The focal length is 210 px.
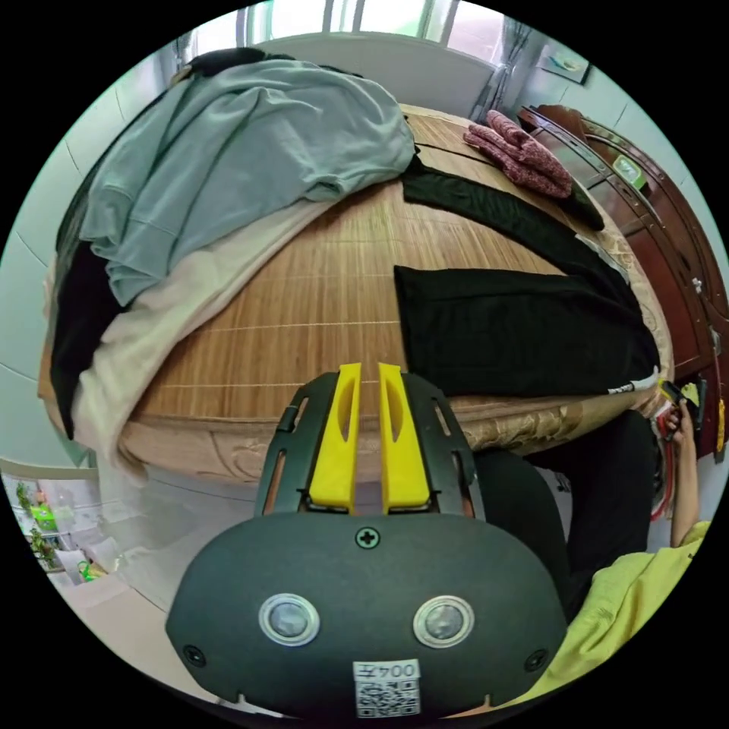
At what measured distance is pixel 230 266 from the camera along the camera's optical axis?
0.773 feet

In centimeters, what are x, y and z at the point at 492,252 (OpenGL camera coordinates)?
(22.3, 21.1, -30.8)

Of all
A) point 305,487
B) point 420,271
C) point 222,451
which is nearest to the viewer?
point 305,487

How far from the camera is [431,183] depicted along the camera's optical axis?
35.2cm

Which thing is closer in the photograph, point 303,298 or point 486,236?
point 303,298

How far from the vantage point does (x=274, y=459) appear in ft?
0.233

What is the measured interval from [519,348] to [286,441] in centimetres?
30.1

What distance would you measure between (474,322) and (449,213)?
256 mm

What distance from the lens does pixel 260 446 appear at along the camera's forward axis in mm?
205

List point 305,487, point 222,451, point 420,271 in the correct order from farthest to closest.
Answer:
point 420,271, point 222,451, point 305,487

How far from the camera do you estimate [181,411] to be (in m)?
0.195

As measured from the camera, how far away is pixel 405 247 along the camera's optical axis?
28.9 centimetres

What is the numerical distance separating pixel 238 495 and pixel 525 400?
3.102 feet

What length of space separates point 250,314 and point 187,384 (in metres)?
0.119

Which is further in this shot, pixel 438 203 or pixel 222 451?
pixel 438 203

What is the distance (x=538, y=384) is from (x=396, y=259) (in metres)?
0.264

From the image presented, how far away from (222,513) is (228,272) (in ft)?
2.996

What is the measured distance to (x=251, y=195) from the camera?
0.768 ft

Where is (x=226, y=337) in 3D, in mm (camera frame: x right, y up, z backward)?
(-171, 41, -226)

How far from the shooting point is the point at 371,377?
0.749 ft

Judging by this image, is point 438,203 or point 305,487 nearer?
point 305,487

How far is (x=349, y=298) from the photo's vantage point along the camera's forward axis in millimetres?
255

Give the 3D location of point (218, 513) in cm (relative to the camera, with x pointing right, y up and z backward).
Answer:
(-61.3, -58.6, -63.5)
